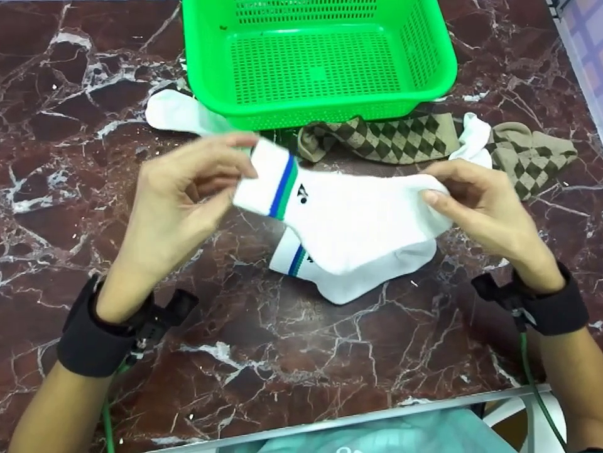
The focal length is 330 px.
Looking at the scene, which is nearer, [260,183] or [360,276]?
[260,183]

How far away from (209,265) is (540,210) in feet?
1.72

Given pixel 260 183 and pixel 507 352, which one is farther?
pixel 507 352

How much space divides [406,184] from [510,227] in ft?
0.36

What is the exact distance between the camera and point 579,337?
1.063 feet

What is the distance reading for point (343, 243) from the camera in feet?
1.04

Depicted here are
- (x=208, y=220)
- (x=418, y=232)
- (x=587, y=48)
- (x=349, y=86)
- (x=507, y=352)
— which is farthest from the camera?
(x=587, y=48)

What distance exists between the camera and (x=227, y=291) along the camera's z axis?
460 mm

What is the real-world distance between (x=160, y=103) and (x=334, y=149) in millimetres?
274

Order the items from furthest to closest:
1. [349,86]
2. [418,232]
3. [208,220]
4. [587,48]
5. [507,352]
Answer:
[587,48]
[349,86]
[507,352]
[418,232]
[208,220]

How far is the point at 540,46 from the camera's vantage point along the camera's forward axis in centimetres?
60.8

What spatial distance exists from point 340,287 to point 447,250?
177 mm

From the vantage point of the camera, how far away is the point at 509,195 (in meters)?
0.31

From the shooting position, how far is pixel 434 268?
47.4 cm

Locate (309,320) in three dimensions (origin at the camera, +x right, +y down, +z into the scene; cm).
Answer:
(1.2, 12.8, 45.0)

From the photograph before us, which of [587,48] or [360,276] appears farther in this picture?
[587,48]

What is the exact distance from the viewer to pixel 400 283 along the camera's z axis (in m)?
0.47

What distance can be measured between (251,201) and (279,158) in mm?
59

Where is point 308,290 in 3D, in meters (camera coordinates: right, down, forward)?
(0.010, 0.090, 0.463)

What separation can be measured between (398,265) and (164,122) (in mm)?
406

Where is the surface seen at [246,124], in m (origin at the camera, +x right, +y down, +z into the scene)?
(-0.079, -0.148, 0.495)

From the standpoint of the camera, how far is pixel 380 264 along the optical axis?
1.499 ft

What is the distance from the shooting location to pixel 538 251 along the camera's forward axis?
304mm
